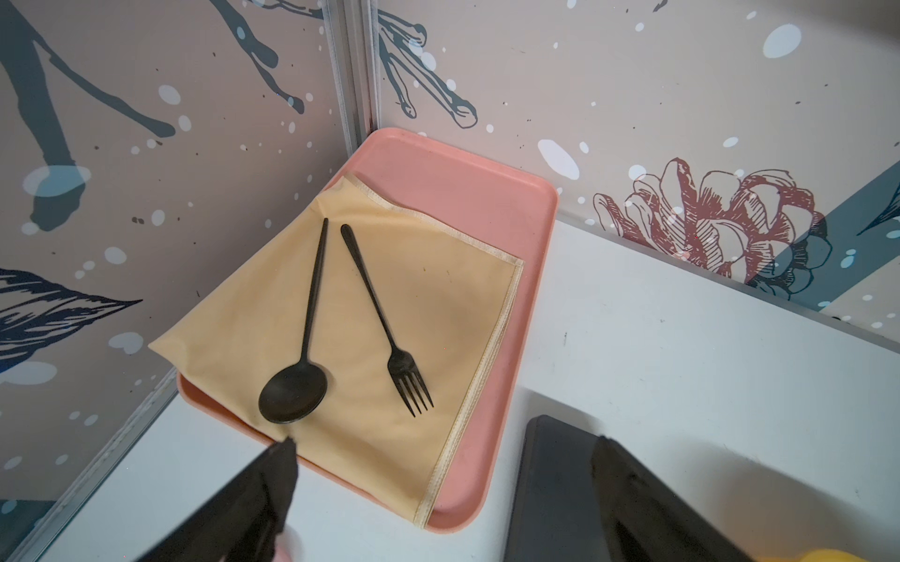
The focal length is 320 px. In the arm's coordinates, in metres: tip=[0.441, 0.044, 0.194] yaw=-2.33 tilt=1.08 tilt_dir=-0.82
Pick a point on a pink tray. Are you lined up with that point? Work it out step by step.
Pink tray: pixel (463, 174)
Where the gripper would land if lowered straight down: (419, 484)
Offset right in the image: about 0.047 m
Offset up in the image: about 0.335 m
Image right, in the arm's axes = (cos(yaw), sin(yaw)) = (cos(-2.33), sin(-2.33)) = (-0.688, -0.725)
Image up, in the arm's axes = (-sin(yaw), cos(yaw)) = (0.725, -0.688)
Move = offset right * image right + offset up * image up = 0.047 * (-0.688, -0.725) + 0.335 * (0.725, -0.688) = (0.211, -0.265) m
Goal = tip + move = (0.441, 0.044) + (0.211, -0.265) = (0.652, -0.221) m
Distance to move = sqrt(0.211^2 + (-0.265)^2) = 0.339 m
Lined up (within 0.02 m)? 0.339 >= 0.02, so no
